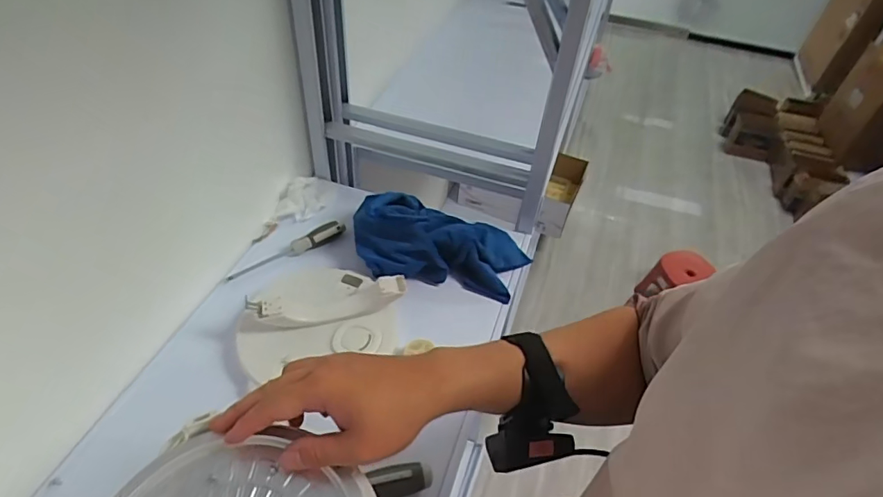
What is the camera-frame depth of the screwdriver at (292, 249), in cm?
77.9
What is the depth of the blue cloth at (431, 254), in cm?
76.9
